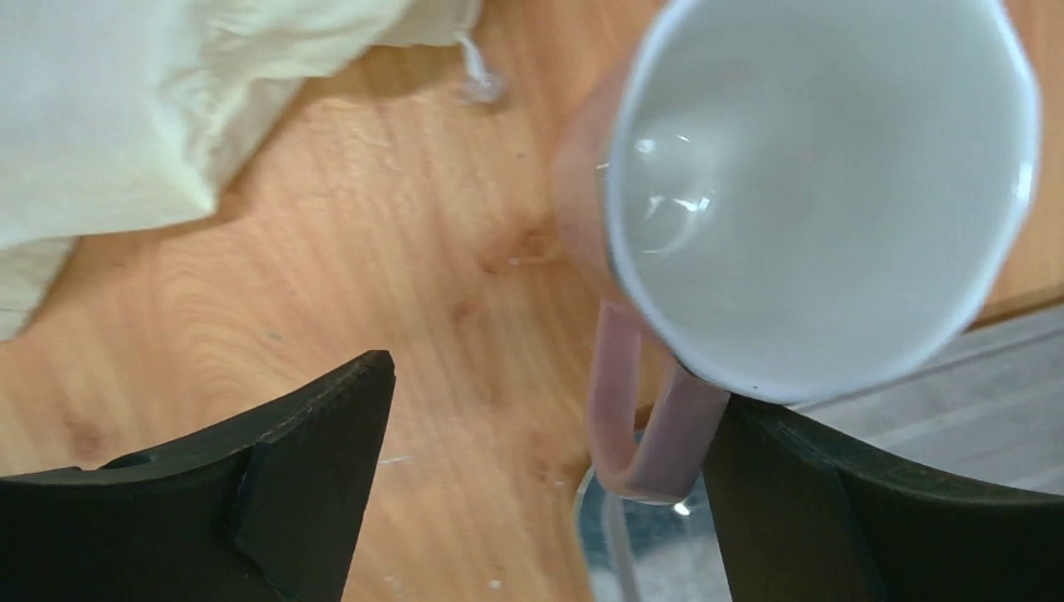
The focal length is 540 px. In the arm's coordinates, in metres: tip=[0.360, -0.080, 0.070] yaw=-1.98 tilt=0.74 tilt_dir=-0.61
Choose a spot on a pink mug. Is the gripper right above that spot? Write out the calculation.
Pink mug: at (796, 163)
Where the gripper would land: (514, 332)
Offset right in the image ≈ 0.058 m
Offset up in the image ≈ 0.056 m
Image right, in the arm's axes = (cos(yaw), sin(yaw)) = (cos(-1.98), sin(-1.98)) = (-0.398, -0.917)
Image up, in the arm's axes = (-sin(yaw), cos(yaw)) = (0.917, -0.398)
Move = offset right × image right + offset up × image up = 0.058 × (-0.398, -0.917) + 0.056 × (0.917, -0.398) = (0.028, -0.075) m
Goal = tip + move = (0.360, -0.080) + (0.028, -0.075) = (0.388, -0.155) m
Length of the move = √(0.028² + (-0.075)²) = 0.080 m
Lined up (within 0.02 m)? 0.080 ≥ 0.02, so no
